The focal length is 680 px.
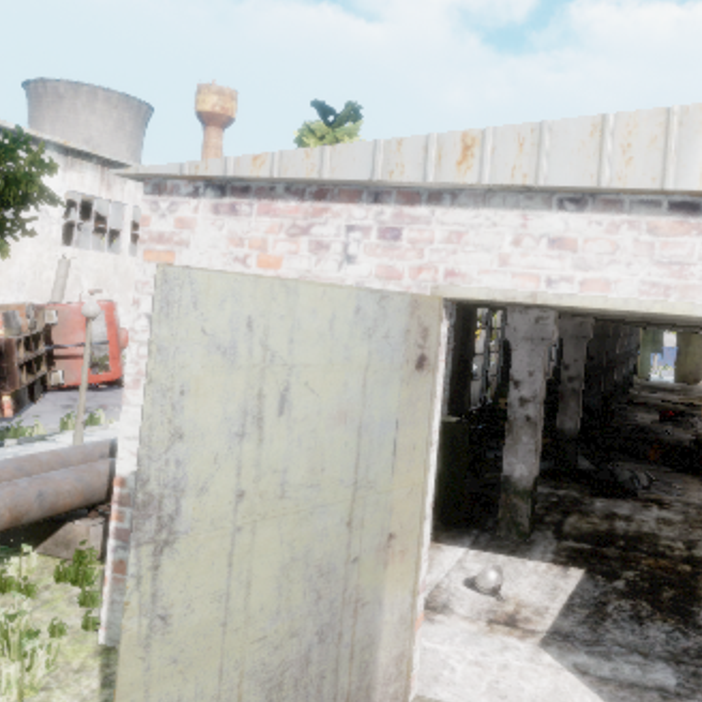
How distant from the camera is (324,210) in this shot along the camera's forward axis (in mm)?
6935

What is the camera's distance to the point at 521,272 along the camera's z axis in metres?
6.07

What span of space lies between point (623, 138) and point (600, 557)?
766cm

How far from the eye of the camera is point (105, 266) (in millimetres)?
36372

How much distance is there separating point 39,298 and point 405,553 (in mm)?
30690

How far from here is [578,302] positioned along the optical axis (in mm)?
5828

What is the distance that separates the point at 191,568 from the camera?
4.85 metres

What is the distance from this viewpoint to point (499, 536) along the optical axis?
11.7m

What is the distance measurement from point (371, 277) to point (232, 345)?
2224 mm

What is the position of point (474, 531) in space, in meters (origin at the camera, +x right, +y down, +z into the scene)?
(2.19, 3.10, 11.93)

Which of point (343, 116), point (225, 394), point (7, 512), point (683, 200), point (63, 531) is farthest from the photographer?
point (343, 116)

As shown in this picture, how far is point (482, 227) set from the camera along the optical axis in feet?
20.4

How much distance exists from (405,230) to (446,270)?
0.58m

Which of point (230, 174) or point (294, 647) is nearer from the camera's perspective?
point (294, 647)

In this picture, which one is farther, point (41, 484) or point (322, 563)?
point (41, 484)

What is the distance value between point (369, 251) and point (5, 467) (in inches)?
258

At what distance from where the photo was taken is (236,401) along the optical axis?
16.2ft

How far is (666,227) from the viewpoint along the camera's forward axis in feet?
18.0

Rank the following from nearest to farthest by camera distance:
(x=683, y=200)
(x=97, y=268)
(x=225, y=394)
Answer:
1. (x=225, y=394)
2. (x=683, y=200)
3. (x=97, y=268)

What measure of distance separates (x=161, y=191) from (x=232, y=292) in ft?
11.4

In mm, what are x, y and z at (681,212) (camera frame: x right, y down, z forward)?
(2848, -1190, 5421)

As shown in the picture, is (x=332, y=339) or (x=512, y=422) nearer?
(x=332, y=339)

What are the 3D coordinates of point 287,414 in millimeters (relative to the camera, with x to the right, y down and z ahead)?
(-417, 443, 5251)
